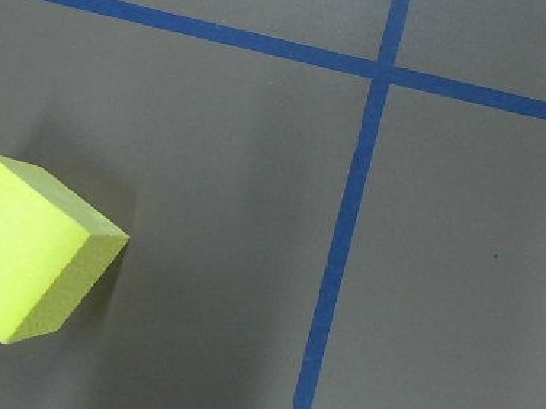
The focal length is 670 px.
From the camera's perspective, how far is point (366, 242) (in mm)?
358

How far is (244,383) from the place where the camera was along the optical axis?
14.11 inches

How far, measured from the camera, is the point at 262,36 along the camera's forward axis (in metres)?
0.369

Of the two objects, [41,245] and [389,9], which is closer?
[41,245]

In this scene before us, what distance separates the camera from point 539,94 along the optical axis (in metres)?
0.357

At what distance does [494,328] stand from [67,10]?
0.291 meters

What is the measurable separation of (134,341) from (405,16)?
22.9 centimetres

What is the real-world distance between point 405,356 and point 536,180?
0.386ft

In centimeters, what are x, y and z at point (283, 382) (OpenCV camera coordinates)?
(0.6, 9.2, 35.7)

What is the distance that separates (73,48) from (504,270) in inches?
10.44

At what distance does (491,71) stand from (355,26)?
0.080 m

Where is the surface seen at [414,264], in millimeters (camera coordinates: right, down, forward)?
(76, 32, 356)

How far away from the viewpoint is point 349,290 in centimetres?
35.8

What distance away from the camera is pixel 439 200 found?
357 mm

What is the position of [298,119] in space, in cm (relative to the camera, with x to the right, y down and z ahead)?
(1.4, -4.7, 36.5)

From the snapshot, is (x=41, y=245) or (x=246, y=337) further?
(x=246, y=337)

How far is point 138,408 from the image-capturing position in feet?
1.186

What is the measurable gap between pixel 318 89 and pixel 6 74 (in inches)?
6.79

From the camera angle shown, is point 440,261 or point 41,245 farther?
point 440,261

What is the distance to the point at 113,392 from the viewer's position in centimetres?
36.3

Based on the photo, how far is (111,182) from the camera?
370 mm
